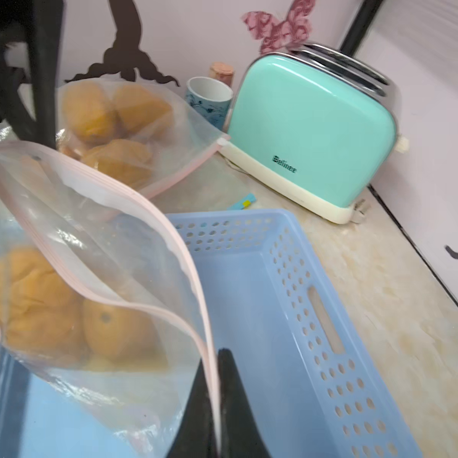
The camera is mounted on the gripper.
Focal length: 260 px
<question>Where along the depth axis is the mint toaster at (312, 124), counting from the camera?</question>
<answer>15.0 in</answer>
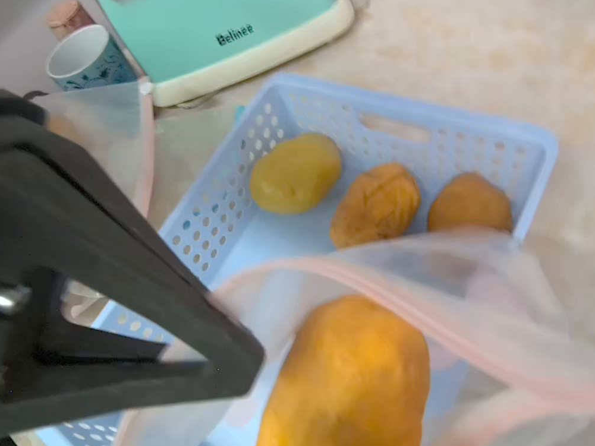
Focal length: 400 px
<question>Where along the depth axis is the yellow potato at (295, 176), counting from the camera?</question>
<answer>14.3 in</answer>
